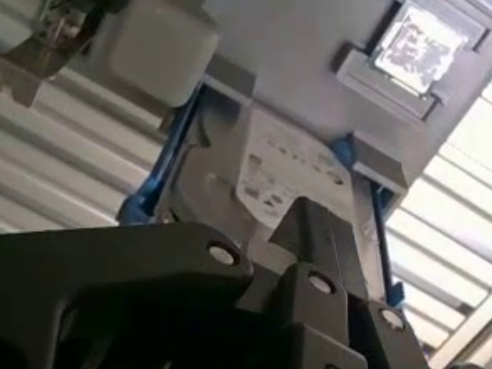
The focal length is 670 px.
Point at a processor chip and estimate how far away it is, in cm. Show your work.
Position in the image: (418, 46)
Opposite edges: (397, 81), (438, 19)
Span in pixels = sqrt((438 - 397)^2 + (81 - 19)^2) = 74 px
Physical span ≈ 3.5 cm
Distance from the camera = focal length * physical span / span in pixels = 670 * 3.5 / 74 = 31.7 cm
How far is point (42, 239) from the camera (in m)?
0.092
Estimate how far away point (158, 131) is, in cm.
37.0
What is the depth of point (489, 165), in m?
0.378
